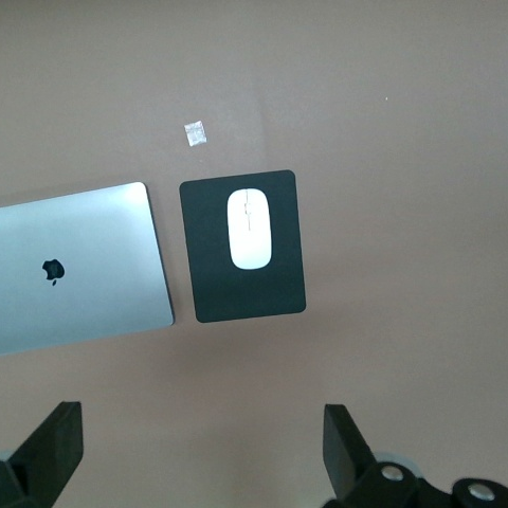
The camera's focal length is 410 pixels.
To aim the arm at the white mouse at x=246, y=205, jog it 1 in to the right and 4 in up.
Seen from the camera, the white mouse at x=246, y=205 lies at a depth of 23 in.
